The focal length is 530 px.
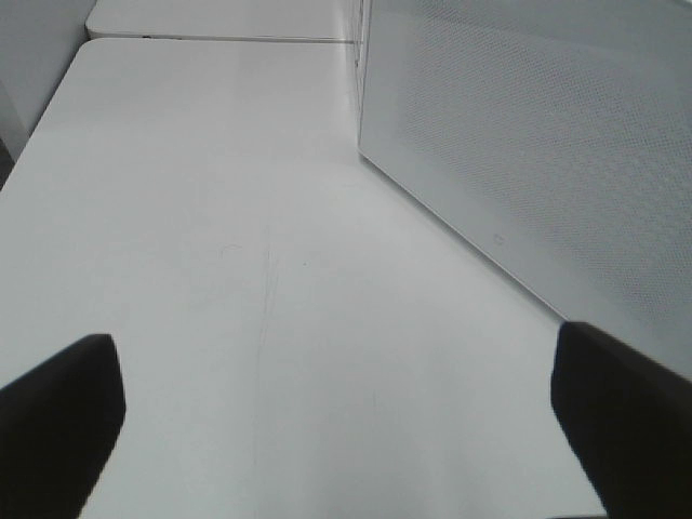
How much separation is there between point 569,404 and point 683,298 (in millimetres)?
263

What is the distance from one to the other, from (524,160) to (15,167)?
47.2 centimetres

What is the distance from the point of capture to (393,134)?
1.614 feet

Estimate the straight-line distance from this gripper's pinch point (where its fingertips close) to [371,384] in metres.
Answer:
0.274

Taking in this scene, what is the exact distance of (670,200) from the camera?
30.7 cm

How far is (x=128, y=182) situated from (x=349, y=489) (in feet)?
1.145

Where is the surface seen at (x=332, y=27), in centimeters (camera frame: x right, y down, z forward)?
(-1.6, -28.5, 73.4)

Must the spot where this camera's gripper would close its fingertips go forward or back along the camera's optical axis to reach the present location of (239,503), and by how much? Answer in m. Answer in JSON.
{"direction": "forward", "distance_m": 0.207}

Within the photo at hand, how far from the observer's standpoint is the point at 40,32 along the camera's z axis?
0.586m

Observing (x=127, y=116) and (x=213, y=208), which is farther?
(x=127, y=116)

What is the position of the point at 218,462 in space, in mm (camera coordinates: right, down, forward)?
(-80, 145, 344)

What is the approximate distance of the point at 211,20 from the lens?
0.736 metres

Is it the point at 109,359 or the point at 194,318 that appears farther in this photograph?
the point at 194,318

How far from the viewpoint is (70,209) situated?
0.490 metres

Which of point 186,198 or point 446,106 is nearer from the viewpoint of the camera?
point 446,106

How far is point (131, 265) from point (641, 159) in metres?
0.382

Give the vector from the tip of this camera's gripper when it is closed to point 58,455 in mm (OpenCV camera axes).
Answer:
(-51, 7, -25)

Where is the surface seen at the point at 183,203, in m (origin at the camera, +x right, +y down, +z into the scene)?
(-0.150, -0.030, 0.500)

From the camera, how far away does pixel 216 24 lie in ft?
2.393

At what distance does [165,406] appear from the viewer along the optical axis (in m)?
0.368

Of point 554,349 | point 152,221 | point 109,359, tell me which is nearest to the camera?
point 109,359

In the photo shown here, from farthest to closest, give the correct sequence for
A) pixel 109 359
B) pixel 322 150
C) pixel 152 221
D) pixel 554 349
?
1. pixel 322 150
2. pixel 152 221
3. pixel 554 349
4. pixel 109 359

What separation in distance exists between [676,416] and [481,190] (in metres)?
0.359

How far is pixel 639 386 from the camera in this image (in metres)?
0.092

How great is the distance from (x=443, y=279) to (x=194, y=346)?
0.207m

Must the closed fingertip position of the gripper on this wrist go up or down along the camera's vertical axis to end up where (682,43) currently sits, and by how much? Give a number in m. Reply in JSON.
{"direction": "up", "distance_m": 0.127}

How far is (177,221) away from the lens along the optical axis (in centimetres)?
48.5
